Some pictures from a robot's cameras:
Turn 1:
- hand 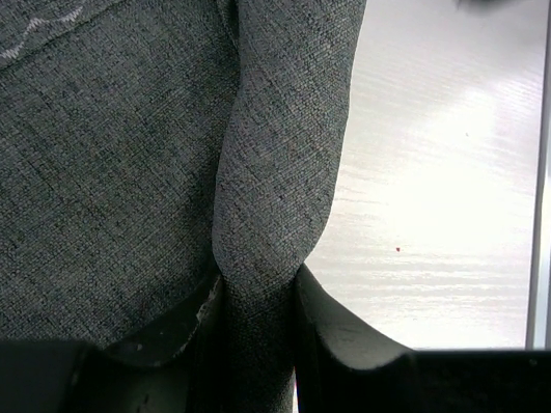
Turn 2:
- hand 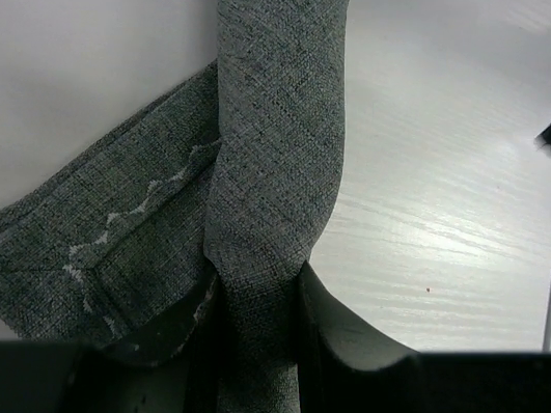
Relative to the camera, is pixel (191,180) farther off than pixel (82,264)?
yes
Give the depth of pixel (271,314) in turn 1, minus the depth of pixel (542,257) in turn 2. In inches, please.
-4.0
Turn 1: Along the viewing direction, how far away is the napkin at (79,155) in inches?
5.1
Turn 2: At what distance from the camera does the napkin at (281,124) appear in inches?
5.2
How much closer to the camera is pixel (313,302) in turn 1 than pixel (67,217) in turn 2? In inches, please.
0.9
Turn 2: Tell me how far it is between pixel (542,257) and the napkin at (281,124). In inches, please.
7.1
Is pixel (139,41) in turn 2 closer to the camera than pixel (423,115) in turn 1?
yes
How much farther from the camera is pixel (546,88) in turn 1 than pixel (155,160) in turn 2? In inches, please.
3.7
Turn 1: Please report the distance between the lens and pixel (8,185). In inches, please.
4.8
